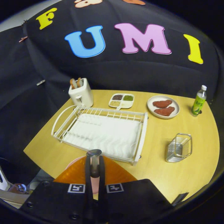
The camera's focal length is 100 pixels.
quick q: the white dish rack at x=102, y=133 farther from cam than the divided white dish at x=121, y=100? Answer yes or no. No.
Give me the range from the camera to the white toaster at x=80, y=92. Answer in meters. Roughly 0.567 m.
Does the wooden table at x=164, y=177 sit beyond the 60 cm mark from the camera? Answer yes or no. No.
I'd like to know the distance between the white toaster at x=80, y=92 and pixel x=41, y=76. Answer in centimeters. Roughly 61.5 cm.
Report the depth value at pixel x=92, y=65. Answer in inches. Roughly 28.1 in.
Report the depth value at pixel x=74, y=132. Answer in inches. Roughly 20.5 in.
